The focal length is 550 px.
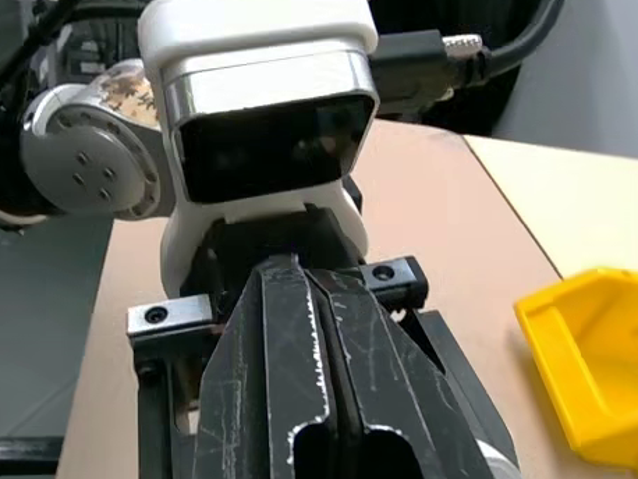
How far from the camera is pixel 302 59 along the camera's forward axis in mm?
103

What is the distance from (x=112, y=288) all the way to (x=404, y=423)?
1.147 ft

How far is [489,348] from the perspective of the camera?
0.419m

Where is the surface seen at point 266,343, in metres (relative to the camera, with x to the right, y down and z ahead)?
(-0.007, 0.013, 0.068)

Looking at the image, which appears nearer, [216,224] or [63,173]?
[216,224]

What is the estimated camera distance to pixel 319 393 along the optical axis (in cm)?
6.2

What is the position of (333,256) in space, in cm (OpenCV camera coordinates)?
(0.4, 0.4, 14.3)

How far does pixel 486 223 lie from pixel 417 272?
17.71 inches

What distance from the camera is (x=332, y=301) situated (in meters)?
0.078

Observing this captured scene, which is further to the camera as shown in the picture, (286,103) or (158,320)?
(158,320)

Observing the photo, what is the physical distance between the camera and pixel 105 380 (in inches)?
12.53

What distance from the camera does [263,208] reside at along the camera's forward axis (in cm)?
13.7

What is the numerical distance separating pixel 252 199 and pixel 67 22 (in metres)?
0.108

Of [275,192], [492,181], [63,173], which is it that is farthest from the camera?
[492,181]

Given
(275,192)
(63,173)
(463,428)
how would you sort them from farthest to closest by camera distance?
(63,173) > (275,192) > (463,428)

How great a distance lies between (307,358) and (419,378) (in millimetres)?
14

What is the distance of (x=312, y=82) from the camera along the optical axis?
0.101 metres

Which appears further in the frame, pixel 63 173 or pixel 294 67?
pixel 63 173

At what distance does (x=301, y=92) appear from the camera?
101 mm

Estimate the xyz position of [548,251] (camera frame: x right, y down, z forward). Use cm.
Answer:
(22.1, 1.1, 55.5)

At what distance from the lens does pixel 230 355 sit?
0.229ft

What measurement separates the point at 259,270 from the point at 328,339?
0.020 meters
